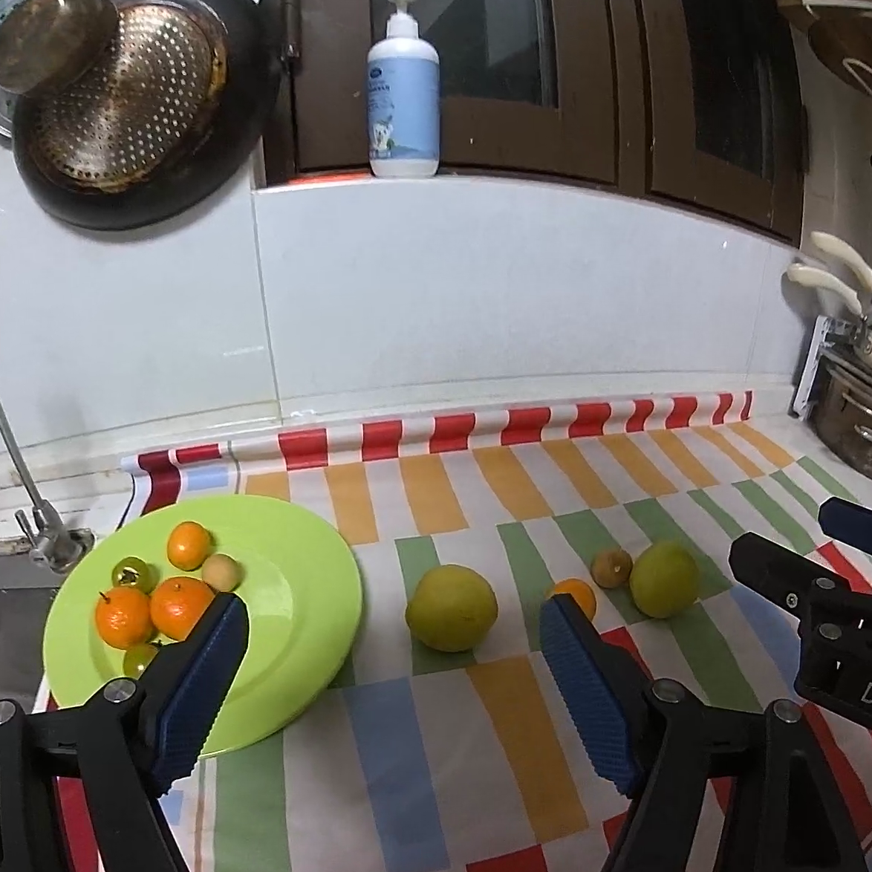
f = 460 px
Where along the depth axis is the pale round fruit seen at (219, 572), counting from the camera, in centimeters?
27.4 cm

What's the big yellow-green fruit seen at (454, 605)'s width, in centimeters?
4.6 cm

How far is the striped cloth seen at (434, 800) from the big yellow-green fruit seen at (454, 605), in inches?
4.0 in

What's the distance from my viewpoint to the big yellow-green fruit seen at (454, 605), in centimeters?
23.2 cm

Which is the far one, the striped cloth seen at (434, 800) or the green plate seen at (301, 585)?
the green plate

